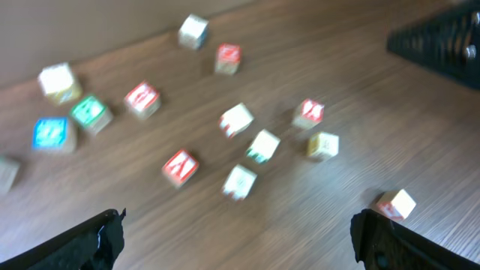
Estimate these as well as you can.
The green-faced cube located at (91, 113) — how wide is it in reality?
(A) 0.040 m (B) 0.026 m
A
